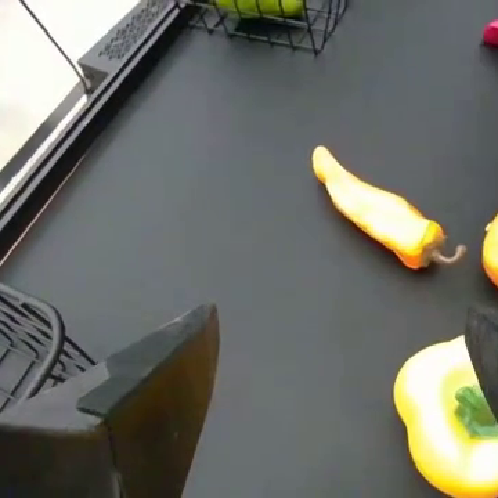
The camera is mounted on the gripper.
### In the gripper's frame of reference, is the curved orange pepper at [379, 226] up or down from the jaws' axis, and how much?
down: 3.3 centimetres

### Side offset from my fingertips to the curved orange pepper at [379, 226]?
right: 4.5 centimetres

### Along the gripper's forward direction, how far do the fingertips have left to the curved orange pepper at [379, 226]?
20.3 centimetres

